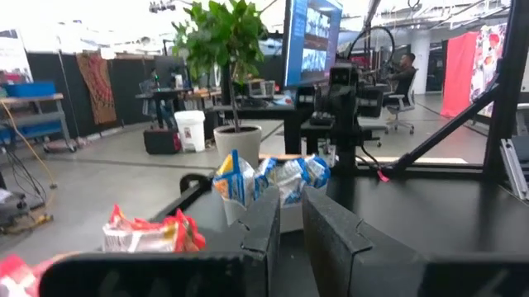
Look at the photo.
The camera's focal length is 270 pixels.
Input: How far do the arm's fingertips sit from the packet at pixel (136, 235) in cm? A rough figure will do.
Output: 27 cm
